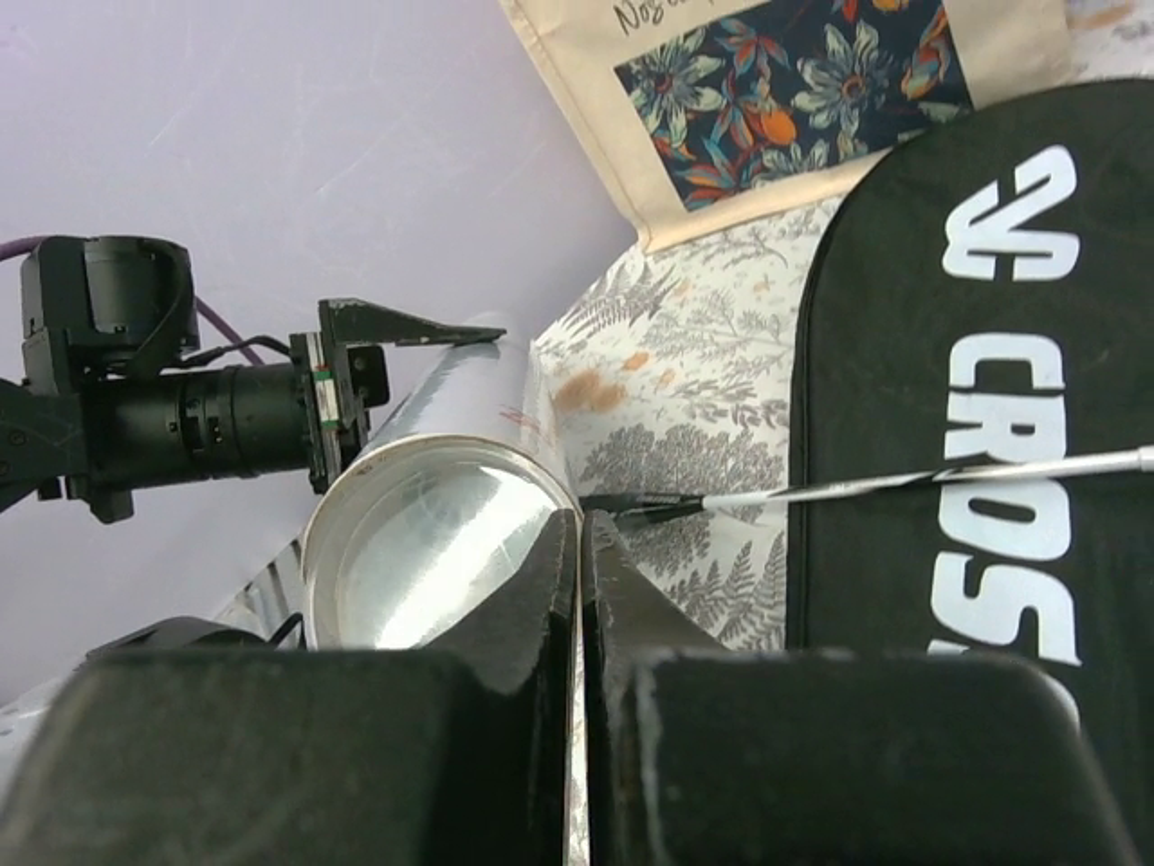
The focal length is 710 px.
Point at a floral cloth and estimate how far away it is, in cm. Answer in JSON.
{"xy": [776, 91], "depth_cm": 50.9}
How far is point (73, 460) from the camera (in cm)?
29.7
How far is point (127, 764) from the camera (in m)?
0.031
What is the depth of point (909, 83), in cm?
46.6
